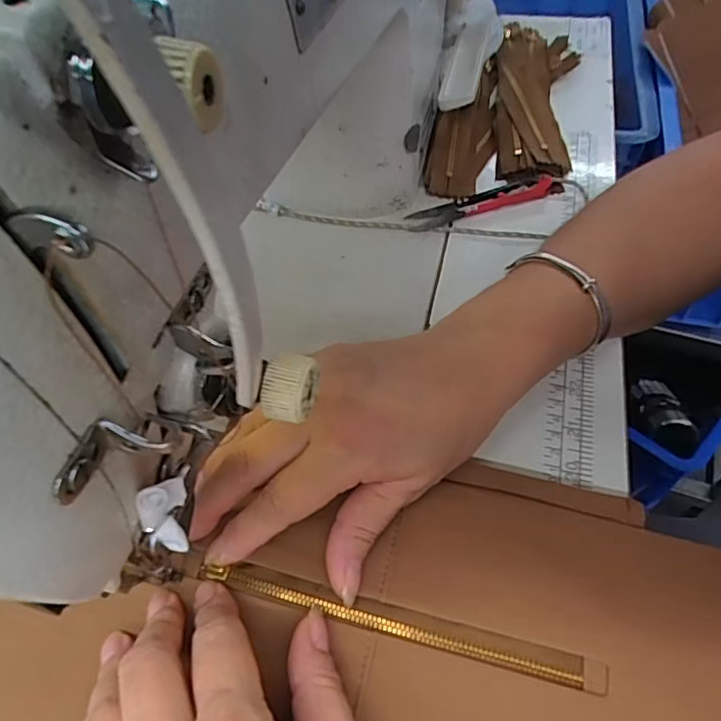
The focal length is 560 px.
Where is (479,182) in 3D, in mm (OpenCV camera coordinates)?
(89, -133, 420)

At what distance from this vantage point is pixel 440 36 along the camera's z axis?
0.448 meters

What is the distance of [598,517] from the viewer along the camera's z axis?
259 millimetres

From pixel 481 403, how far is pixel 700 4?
2.064 feet

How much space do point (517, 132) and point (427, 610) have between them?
36.2 cm

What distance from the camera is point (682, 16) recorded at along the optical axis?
61.3cm

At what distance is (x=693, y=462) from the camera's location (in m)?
0.720

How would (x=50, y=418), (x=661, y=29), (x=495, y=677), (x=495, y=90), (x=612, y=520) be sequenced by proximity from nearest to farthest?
1. (x=50, y=418)
2. (x=495, y=677)
3. (x=612, y=520)
4. (x=495, y=90)
5. (x=661, y=29)

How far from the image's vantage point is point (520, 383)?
0.851 feet

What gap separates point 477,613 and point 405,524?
0.047 meters

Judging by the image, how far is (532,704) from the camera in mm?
214

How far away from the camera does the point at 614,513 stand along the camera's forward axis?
261mm

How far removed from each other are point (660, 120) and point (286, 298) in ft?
1.529

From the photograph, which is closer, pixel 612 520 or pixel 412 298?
pixel 612 520

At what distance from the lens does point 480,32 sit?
44.8cm

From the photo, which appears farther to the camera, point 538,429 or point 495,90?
point 495,90

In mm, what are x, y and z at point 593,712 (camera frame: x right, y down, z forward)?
(87, 132, 211)

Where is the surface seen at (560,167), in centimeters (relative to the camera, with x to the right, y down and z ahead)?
(14.8, -14.2, 41.5)

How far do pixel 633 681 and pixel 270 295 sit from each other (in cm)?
27.0

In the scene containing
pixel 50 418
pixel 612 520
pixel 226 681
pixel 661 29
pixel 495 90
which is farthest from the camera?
pixel 661 29

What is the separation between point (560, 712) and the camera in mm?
211

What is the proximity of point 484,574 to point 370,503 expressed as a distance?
5.7 cm

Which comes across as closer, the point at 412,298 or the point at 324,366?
the point at 324,366
